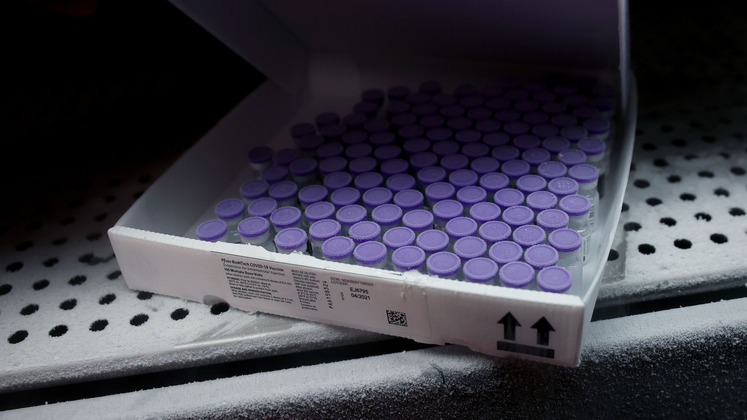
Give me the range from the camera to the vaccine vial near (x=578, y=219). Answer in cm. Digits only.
39
